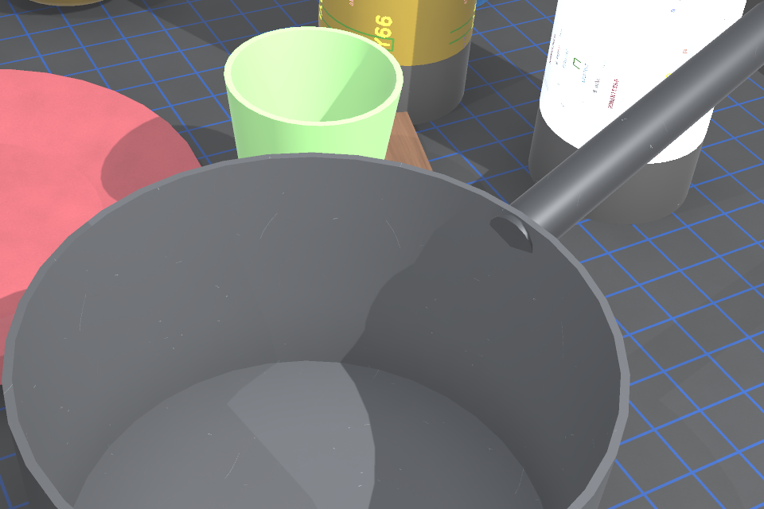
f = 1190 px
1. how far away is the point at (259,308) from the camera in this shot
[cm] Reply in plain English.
The point at (259,308) appears at a camera distance of 50.5cm.
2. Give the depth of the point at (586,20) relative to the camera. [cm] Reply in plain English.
In camera coordinates, the point at (586,20) has a depth of 56.3cm.
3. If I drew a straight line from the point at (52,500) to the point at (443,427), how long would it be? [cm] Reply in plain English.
The point at (52,500) and the point at (443,427) sit about 21.0cm from each other.
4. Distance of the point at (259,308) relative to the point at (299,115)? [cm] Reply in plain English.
The point at (259,308) lies at a distance from the point at (299,115) of about 12.2cm.
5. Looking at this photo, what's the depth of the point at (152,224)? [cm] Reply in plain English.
The point at (152,224) is at a depth of 44.8cm.
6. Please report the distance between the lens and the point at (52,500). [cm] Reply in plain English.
The camera is separated from the point at (52,500) by 33.3cm.
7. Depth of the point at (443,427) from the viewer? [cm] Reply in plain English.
In camera coordinates, the point at (443,427) has a depth of 50.7cm.
